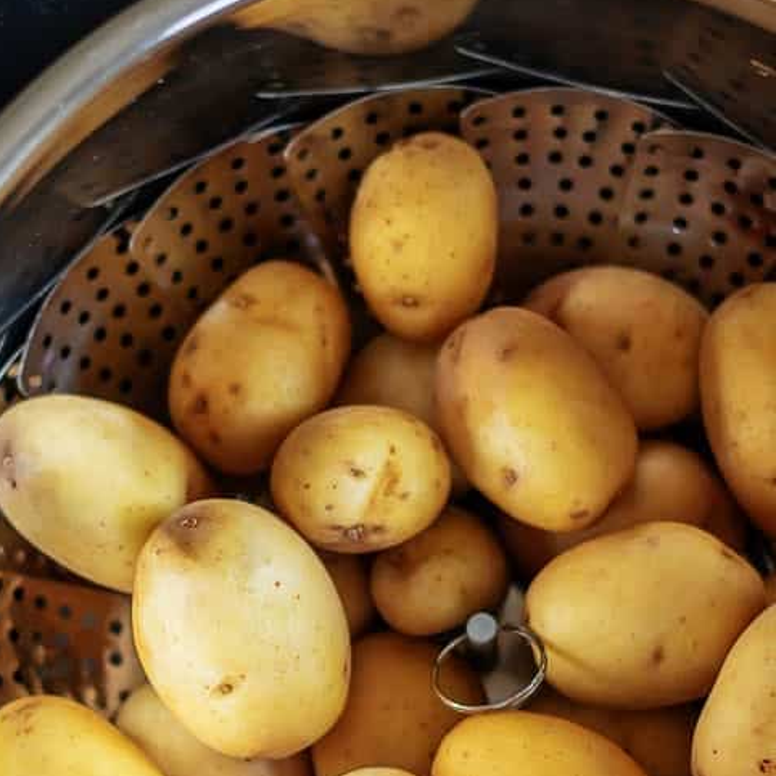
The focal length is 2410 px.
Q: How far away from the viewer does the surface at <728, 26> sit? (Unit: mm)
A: I'd estimate 469 mm.
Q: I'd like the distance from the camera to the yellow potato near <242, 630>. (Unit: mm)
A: 454 mm from the camera.
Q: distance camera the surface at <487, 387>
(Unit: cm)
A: It's roughly 47.7 cm from the lens.
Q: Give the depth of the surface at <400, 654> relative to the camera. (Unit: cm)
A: The depth is 50.2 cm.
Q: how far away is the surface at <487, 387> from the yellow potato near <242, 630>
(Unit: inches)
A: roughly 2.8 in
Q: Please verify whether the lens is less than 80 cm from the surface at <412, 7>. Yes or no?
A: Yes
